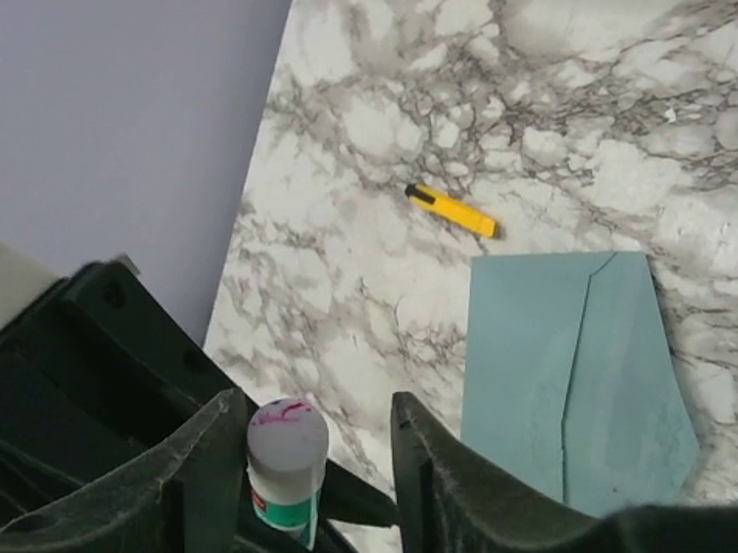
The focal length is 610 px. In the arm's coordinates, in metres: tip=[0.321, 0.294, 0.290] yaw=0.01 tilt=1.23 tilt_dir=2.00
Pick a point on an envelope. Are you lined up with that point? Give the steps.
Envelope: at (569, 381)
Going straight down, the gripper lands at: (317, 403)
Offset right in the picture ≈ -0.088 m, ignoring height (the point only appears right of the landing spot because of the viewpoint)
Offset up in the picture ≈ 0.021 m
Picture right, in the arm's axes = (cos(yaw), sin(yaw)) = (cos(0.01), sin(0.01)) = (1.000, 0.010)
Picture up, in the arm's axes = (-sin(yaw), cos(yaw)) = (-0.010, 1.000)
Move = offset right × picture right + offset up × picture up = -0.088 × (1.000, 0.010) + 0.021 × (-0.010, 1.000) = (-0.088, 0.020) m
Target = tip + move = (0.321, 0.294) + (-0.088, 0.020) = (0.233, 0.314) m
Length of the move = √((-0.088)² + 0.020²) = 0.090 m
Lined up (within 0.02 m)? 0.090 ≥ 0.02, so no
